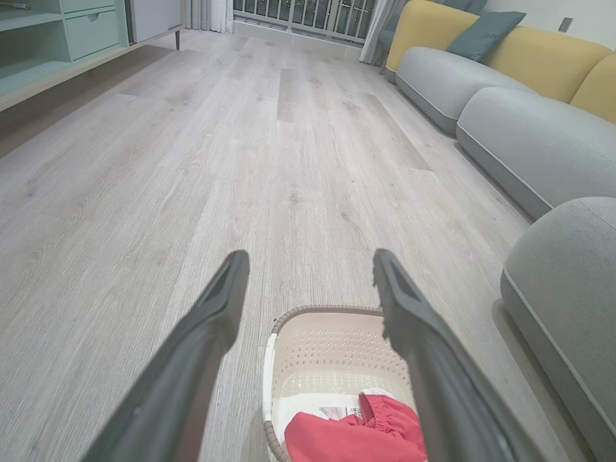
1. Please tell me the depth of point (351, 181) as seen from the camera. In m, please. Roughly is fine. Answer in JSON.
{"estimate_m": 1.21}
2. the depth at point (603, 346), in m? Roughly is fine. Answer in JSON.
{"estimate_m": 0.49}
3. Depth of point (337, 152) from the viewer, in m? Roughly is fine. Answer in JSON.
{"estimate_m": 1.42}
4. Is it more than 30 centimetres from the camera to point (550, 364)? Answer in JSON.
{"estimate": true}
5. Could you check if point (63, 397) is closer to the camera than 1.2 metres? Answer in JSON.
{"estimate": true}
